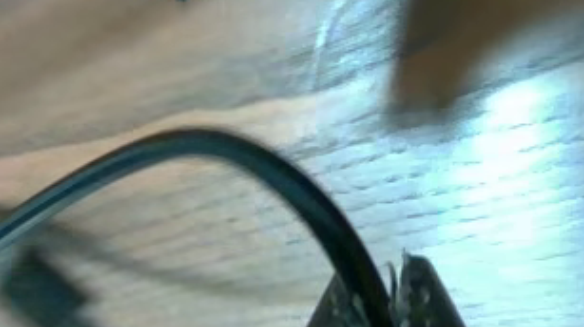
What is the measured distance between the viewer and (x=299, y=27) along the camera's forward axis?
0.097m

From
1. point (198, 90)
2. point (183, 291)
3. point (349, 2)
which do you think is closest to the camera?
point (349, 2)

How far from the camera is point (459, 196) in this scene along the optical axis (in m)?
0.112

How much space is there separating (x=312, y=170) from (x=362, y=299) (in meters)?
0.036

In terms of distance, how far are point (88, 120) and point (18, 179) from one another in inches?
1.26

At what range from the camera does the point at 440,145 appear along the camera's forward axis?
0.105 meters

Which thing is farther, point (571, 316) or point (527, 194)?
point (571, 316)

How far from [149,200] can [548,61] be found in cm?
8.8

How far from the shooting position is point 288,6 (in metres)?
0.095

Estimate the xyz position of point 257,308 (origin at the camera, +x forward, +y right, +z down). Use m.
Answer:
(0.156, -0.008, 0.035)

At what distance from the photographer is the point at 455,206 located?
11.4 centimetres

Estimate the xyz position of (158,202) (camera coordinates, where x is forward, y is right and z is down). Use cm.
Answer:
(13.8, -2.8, 0.8)

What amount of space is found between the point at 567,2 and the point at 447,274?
0.218ft

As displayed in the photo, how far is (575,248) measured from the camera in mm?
113

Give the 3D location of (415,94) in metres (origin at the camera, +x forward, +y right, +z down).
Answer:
(0.099, 0.020, -0.011)

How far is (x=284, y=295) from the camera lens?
0.149 meters

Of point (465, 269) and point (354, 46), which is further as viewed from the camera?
point (465, 269)

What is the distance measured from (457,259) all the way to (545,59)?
0.167 feet

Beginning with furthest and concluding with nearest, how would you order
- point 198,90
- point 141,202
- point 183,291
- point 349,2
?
point 183,291
point 141,202
point 198,90
point 349,2

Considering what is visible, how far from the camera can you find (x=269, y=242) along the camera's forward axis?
0.447 ft

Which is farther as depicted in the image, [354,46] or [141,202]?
[141,202]

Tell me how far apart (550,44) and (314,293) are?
8.1 centimetres

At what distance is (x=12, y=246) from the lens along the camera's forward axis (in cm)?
16.8
